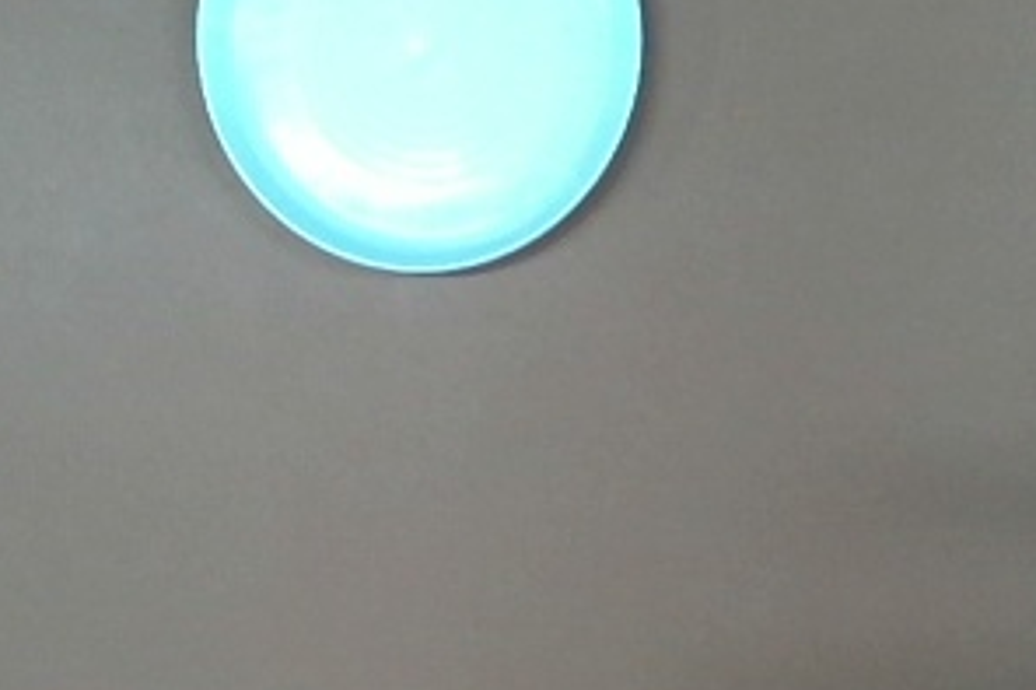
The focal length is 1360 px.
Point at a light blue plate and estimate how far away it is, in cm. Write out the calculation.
Location: (418, 5)
Edges: (197, 38), (642, 38)
Span in pixels = 642 - 197 = 445 px
Physical span ~ 18.5 cm
Distance from the camera = focal length * physical span / span in pixels = 1360 * 18.5 / 445 = 56.5 cm
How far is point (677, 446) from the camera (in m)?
0.600
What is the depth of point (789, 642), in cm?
61.4
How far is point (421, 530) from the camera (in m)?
0.611
